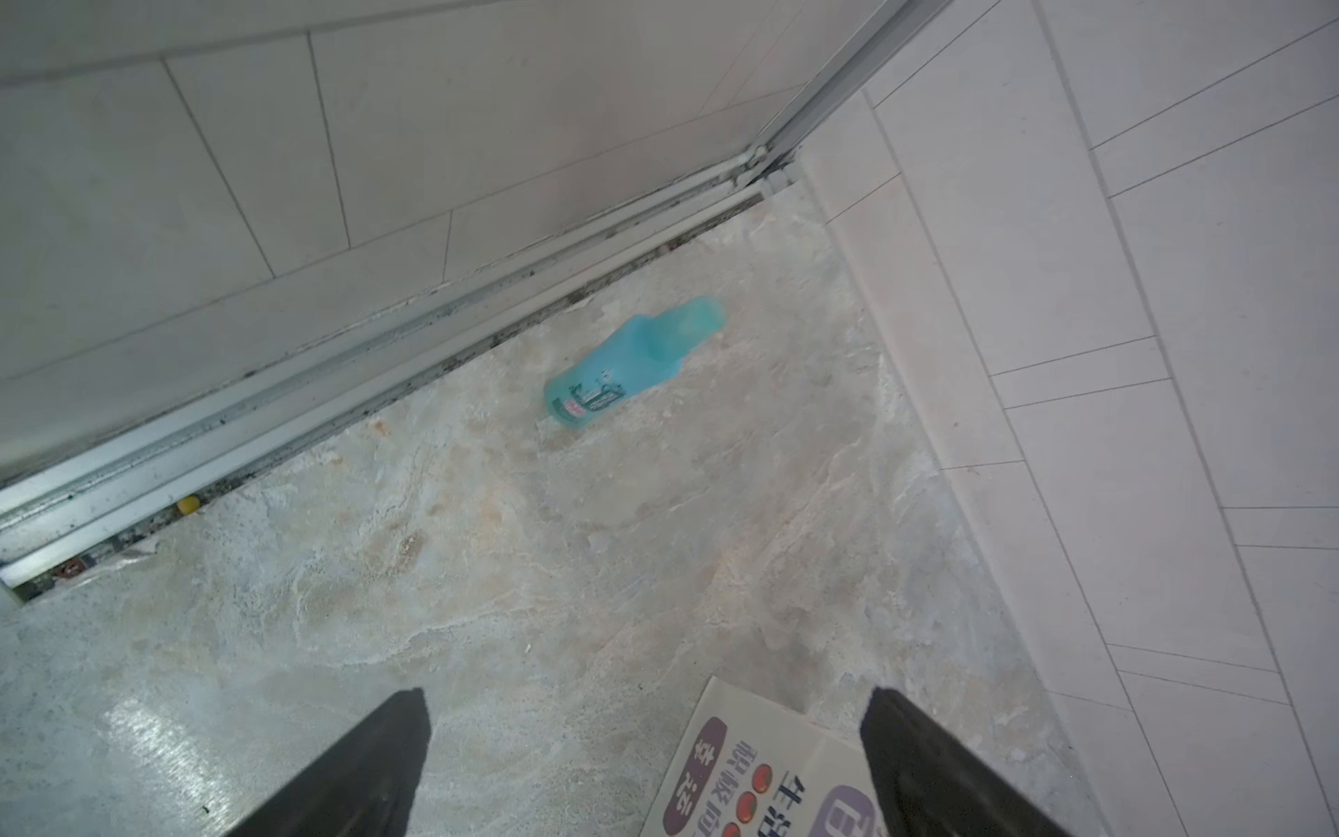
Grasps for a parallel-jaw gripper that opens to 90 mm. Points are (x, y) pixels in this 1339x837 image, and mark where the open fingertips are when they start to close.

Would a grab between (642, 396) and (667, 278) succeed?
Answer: Yes

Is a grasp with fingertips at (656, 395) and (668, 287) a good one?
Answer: Yes

